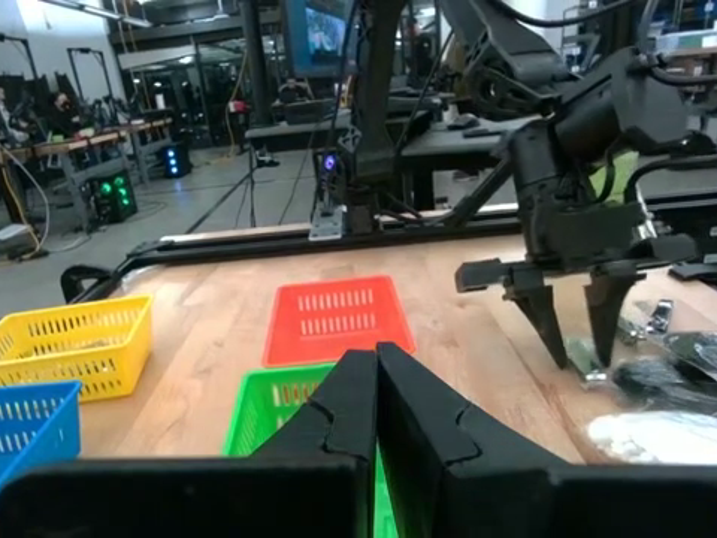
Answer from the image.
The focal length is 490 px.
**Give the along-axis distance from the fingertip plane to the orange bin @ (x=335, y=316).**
The orange bin @ (x=335, y=316): 349 millimeters.

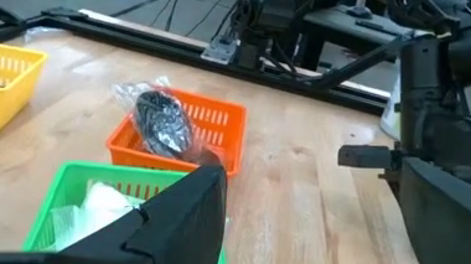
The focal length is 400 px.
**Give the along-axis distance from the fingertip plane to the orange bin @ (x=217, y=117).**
The orange bin @ (x=217, y=117): 342 millimeters.

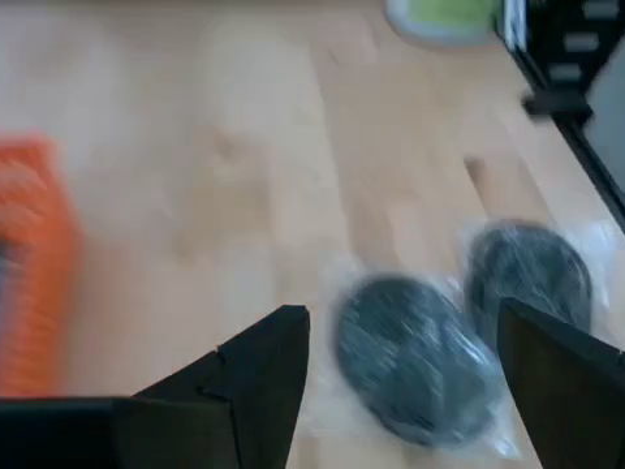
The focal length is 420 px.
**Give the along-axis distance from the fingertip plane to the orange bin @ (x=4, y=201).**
The orange bin @ (x=4, y=201): 129 millimeters.

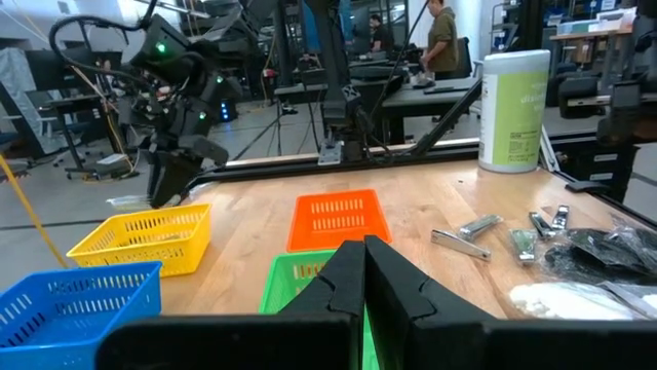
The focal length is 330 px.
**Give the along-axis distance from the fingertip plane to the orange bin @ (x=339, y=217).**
The orange bin @ (x=339, y=217): 348 millimeters.

